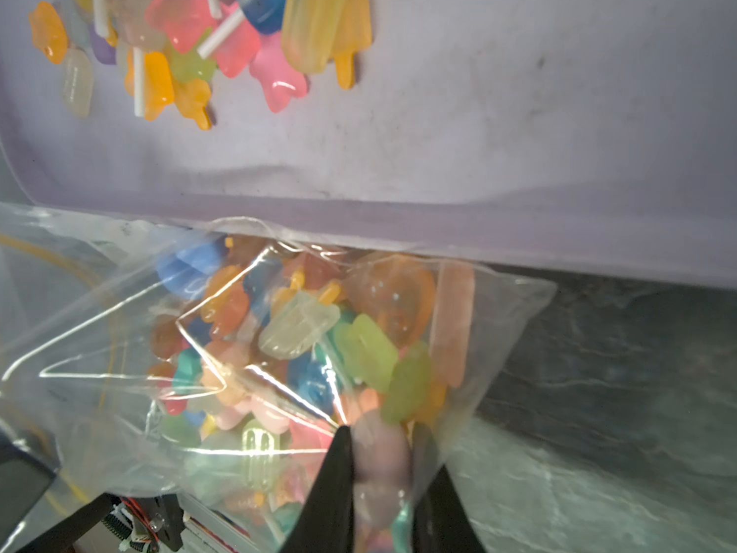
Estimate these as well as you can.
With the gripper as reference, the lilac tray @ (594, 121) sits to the right.
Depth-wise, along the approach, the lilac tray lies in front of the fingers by 1.1 cm.
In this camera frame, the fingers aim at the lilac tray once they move up.
